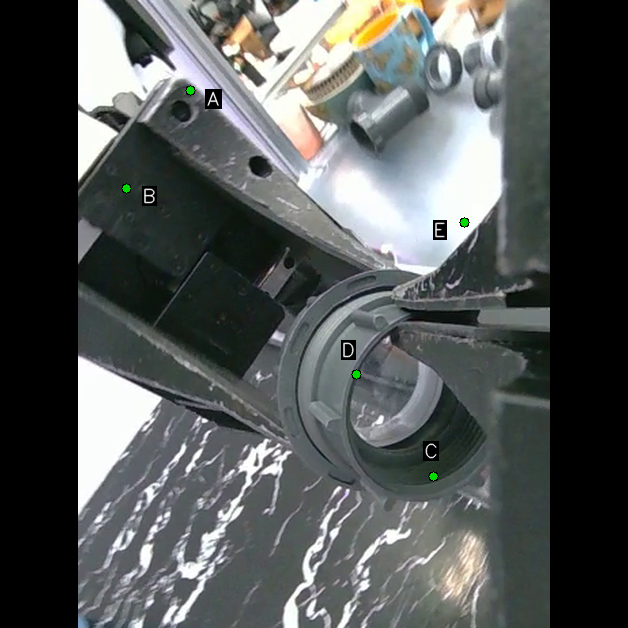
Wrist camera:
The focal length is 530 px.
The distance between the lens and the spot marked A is 7.3 inches.
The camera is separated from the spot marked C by 6.1 inches.
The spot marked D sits 5.5 inches from the camera.
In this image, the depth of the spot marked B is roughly 7.6 inches.
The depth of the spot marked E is 22.6 inches.
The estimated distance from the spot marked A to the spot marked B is 1.6 inches.
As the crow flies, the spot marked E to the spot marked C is 18.3 inches.
